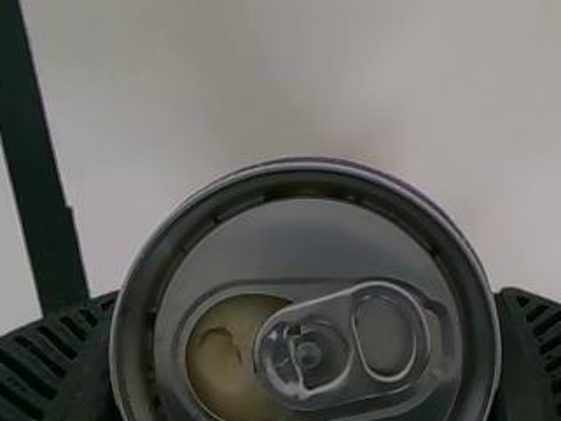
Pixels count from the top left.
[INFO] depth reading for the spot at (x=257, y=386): 9.7 centimeters
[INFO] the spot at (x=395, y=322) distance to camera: 9.5 centimeters
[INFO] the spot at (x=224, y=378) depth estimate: 9.8 centimeters
